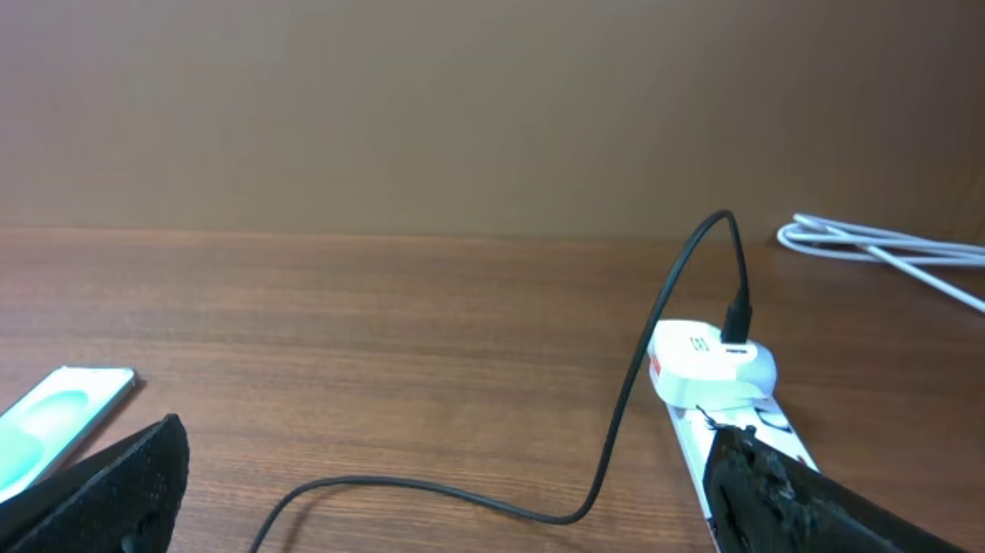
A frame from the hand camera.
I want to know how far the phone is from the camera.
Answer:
About 34.2 cm
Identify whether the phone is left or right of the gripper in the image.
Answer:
Left
